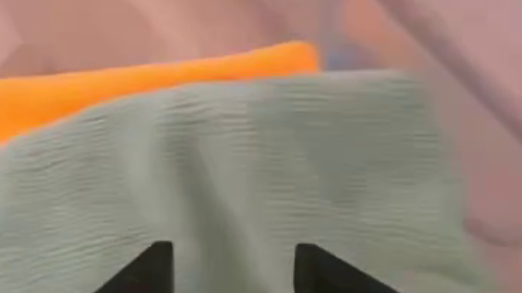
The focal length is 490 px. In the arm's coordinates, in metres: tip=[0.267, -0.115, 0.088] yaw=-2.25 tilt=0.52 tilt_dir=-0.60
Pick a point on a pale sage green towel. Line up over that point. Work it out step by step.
Pale sage green towel: at (214, 196)
Where the gripper would land: (238, 258)
Error right in the picture ≈ -0.008 m
Error up in the picture ≈ 0.019 m
Picture right, in the arm's axes = (cos(yaw), sin(yaw)) = (cos(-2.25), sin(-2.25)) = (-0.628, -0.778)
Picture up, in the arm's axes = (-sin(yaw), cos(yaw)) = (0.778, -0.628)
Move = error right × picture right + error up × picture up = -0.008 × (-0.628, -0.778) + 0.019 × (0.778, -0.628) = (0.020, -0.006) m
Goal = tip + move = (0.267, -0.115) + (0.020, -0.006) = (0.287, -0.121) m
Distance to move = √(0.020² + (-0.006)²) = 0.021 m
Already lined up (within 0.02 m)? 0.021 ≥ 0.02, so no
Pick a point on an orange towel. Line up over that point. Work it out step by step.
Orange towel: at (108, 82)
Where the gripper would land: (238, 258)
Error right in the picture ≈ -0.049 m
Error up in the picture ≈ 0.065 m
Picture right, in the arm's axes = (cos(yaw), sin(yaw)) = (cos(-2.25), sin(-2.25)) = (-0.628, -0.778)
Picture up, in the arm's axes = (-sin(yaw), cos(yaw)) = (0.778, -0.628)
Move = error right × picture right + error up × picture up = -0.049 × (-0.628, -0.778) + 0.065 × (0.778, -0.628) = (0.081, -0.003) m
Goal = tip + move = (0.267, -0.115) + (0.081, -0.003) = (0.348, -0.118) m
Distance to move = √(0.081² + (-0.003)²) = 0.081 m
Already lined up (within 0.02 m)? 0.081 ≥ 0.02, so no
